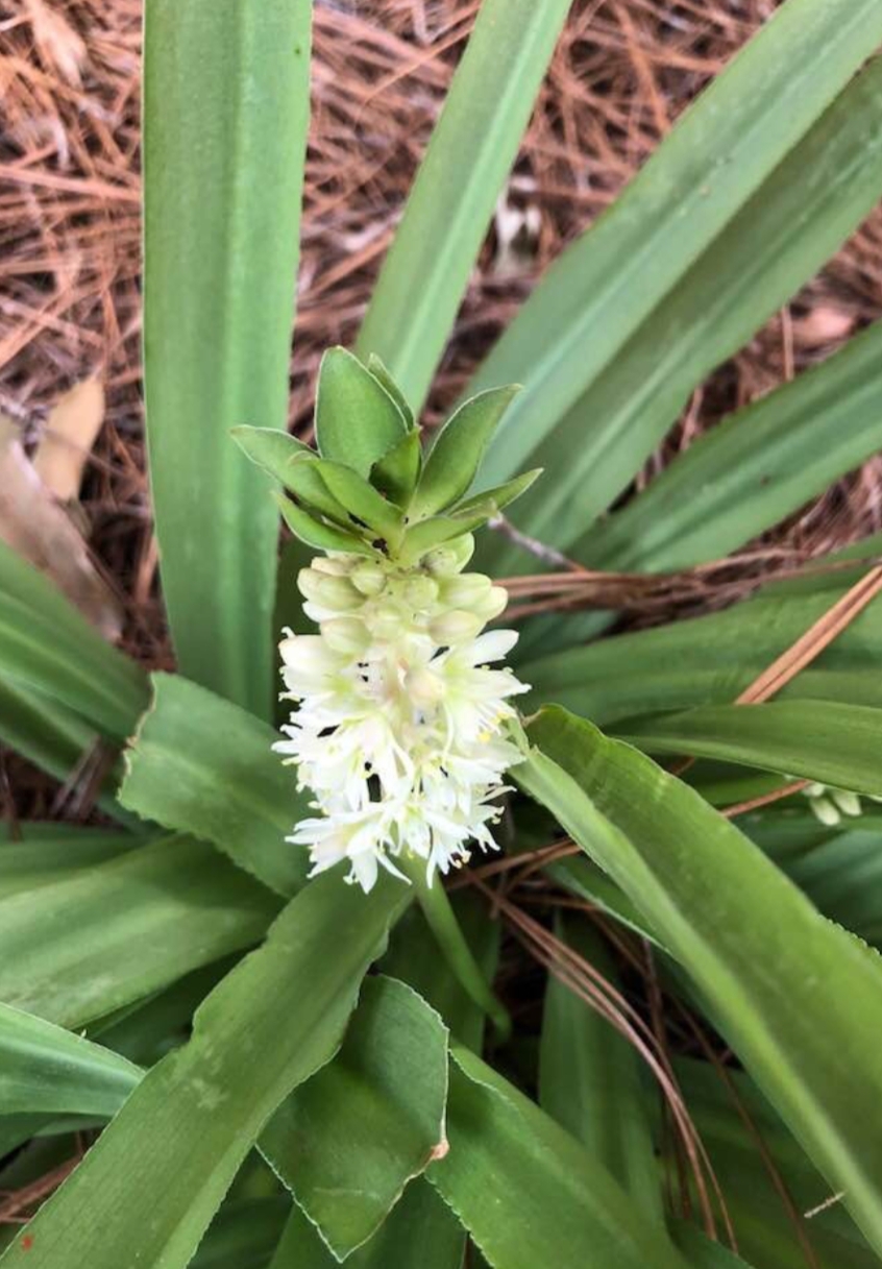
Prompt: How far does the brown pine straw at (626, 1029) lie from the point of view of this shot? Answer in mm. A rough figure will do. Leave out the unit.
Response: 694

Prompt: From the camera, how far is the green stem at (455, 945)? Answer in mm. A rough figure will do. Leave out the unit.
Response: 645

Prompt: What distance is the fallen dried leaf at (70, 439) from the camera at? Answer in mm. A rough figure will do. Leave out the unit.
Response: 864

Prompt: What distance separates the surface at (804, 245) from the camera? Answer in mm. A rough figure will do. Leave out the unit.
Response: 729

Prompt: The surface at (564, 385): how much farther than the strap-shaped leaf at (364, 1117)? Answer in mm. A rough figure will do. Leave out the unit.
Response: 176

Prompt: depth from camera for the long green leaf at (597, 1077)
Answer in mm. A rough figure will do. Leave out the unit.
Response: 701

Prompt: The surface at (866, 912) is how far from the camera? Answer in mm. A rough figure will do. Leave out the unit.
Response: 703

